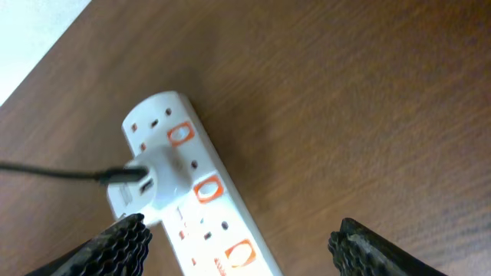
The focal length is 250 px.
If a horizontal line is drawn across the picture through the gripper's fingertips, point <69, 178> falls above it.
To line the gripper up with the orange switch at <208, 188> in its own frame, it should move 0.029 m left and 0.049 m down.
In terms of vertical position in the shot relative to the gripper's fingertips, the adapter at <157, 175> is further up.
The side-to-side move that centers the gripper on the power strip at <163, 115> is 0.074 m left.
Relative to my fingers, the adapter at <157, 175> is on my left.
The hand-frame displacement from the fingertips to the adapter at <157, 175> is 0.062 m left, 0.028 m down and 0.078 m forward.
